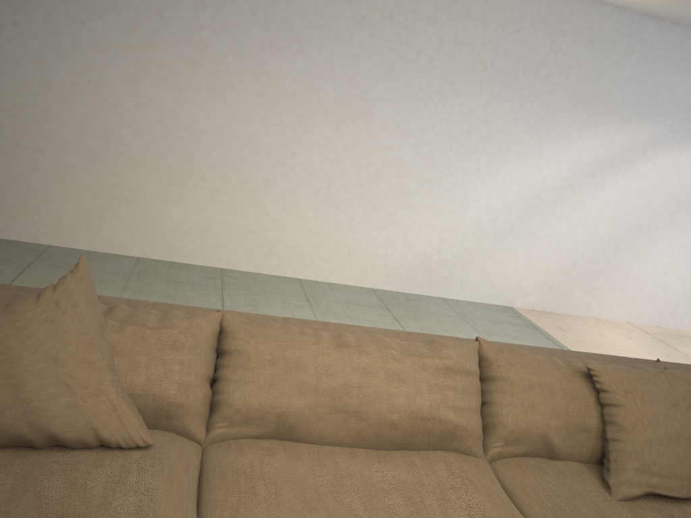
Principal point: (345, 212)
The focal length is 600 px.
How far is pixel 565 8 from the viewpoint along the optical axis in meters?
4.55

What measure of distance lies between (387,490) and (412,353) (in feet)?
1.25

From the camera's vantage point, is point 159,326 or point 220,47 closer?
point 159,326

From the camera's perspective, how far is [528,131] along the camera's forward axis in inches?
185

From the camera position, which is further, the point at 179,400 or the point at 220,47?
the point at 220,47

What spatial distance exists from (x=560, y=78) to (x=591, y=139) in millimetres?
576

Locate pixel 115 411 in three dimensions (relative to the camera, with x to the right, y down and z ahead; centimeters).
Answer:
(-53, 46, 138)

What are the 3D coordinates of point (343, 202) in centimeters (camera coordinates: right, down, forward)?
(-1, -7, 449)

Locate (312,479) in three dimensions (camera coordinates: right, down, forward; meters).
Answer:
(-0.08, 0.64, 1.43)

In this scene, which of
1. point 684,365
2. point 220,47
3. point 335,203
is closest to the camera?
point 684,365

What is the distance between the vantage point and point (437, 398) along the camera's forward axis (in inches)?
64.8

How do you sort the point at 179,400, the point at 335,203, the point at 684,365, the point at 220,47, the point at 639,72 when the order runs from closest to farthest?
the point at 179,400
the point at 684,365
the point at 220,47
the point at 335,203
the point at 639,72

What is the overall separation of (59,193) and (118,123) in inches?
24.7

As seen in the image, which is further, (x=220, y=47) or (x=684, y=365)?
(x=220, y=47)

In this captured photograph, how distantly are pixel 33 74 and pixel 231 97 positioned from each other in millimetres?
1273

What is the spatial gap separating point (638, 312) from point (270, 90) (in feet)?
12.1

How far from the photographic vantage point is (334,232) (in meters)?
4.52

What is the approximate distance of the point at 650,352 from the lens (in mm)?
4476

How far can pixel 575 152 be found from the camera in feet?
15.8

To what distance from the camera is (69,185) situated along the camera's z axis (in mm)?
4064

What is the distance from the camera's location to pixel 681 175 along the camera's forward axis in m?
5.06

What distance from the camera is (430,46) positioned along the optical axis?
14.4ft

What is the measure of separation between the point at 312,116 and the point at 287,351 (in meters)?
2.92
